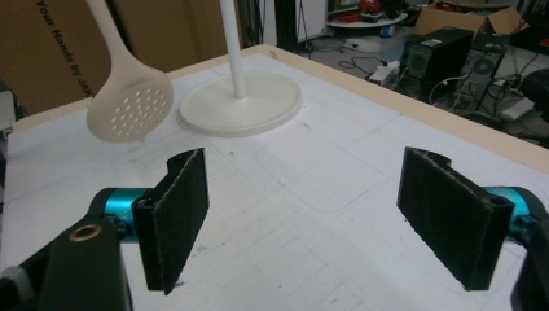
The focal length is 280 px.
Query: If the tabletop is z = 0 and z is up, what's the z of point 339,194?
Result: 0 centimetres
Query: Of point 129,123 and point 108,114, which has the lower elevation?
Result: Point 129,123
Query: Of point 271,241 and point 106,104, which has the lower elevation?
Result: Point 271,241
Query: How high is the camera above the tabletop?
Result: 23 centimetres
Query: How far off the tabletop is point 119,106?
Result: 11 centimetres
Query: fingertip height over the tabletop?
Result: 16 centimetres
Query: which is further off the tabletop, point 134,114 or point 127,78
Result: Point 127,78
